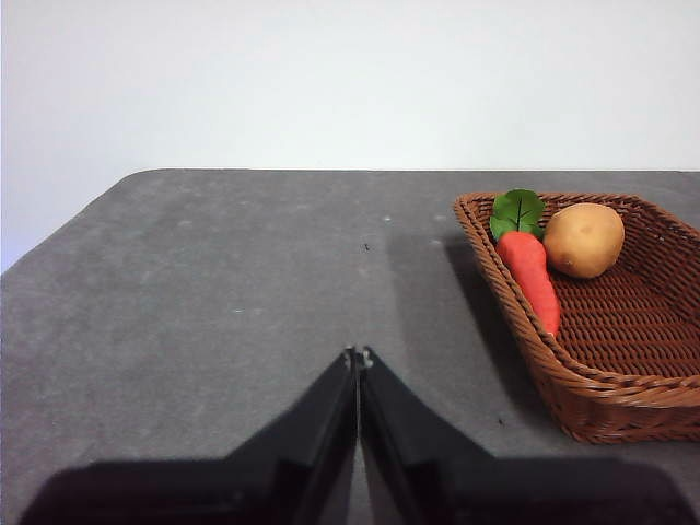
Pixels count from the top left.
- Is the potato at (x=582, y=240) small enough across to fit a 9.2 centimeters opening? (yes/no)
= Yes
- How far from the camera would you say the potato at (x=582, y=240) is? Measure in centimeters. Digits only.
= 41.2
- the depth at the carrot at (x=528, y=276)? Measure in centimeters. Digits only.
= 38.6
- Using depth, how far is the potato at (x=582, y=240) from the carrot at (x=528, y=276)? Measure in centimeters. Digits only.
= 6.6
